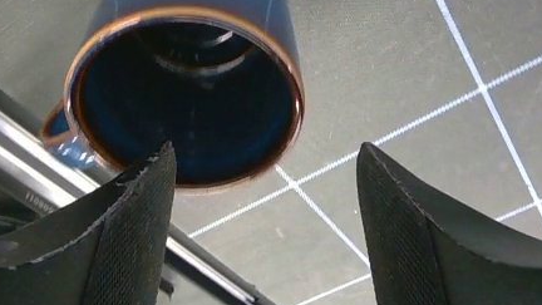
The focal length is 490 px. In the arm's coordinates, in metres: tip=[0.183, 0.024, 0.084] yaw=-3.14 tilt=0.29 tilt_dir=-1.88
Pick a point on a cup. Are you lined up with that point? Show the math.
Cup: at (187, 60)
Where the gripper would land: (264, 148)
Gap right in the picture ≈ -0.026 m
Gap up in the picture ≈ 0.001 m
Picture right, in the arm's axes = (cos(yaw), sin(yaw)) = (cos(-3.14), sin(-3.14)) = (-1.000, -0.002)
Picture up, in the arm's axes = (-sin(yaw), cos(yaw)) = (0.002, -1.000)
Move = gap right × picture right + gap up × picture up = -0.026 × (-1.000, -0.002) + 0.001 × (0.002, -1.000) = (0.026, -0.001) m
Target = tip + move = (0.183, 0.024) + (0.026, -0.001) = (0.209, 0.023) m
Distance to move = √(0.026² + (-0.001)²) = 0.026 m
Lined up (within 0.02 m)? 0.026 ≥ 0.02, so no
